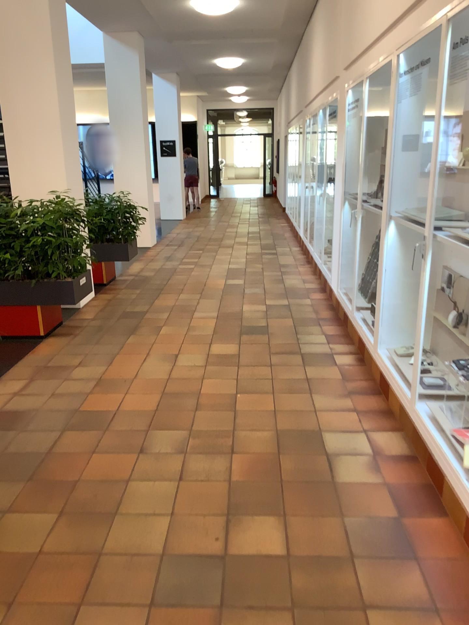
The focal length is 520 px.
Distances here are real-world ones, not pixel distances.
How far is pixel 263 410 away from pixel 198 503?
97 cm

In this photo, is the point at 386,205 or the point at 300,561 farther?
the point at 386,205

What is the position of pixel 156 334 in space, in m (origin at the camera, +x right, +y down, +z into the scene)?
(-0.69, 0.26, 4.63)

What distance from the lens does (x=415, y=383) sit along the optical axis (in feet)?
10.4

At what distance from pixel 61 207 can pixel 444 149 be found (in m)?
3.23

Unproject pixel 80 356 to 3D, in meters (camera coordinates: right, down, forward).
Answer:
(-1.23, 0.41, 4.16)

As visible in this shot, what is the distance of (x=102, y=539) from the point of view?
217 cm

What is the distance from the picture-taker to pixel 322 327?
15.6 ft

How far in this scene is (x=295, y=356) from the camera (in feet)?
13.5

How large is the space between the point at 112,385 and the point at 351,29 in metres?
3.41

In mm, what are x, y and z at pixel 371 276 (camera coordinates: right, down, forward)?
(1065, -230, 4008)

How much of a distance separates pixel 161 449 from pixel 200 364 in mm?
1220

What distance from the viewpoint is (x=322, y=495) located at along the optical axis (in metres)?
2.44

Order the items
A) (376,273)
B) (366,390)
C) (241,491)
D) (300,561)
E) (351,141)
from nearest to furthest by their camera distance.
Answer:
(300,561) < (241,491) < (366,390) < (376,273) < (351,141)

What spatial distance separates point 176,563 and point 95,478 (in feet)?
2.40

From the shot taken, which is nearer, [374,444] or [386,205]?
[374,444]

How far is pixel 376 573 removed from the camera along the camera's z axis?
197cm

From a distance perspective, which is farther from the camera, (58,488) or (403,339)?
(403,339)

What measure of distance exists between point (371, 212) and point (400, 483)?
7.10 feet

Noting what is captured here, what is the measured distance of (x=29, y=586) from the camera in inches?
75.9

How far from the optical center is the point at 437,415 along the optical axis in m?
2.83

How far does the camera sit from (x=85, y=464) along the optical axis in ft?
8.87

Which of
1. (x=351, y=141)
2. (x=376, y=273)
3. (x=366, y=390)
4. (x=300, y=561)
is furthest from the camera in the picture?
(x=351, y=141)
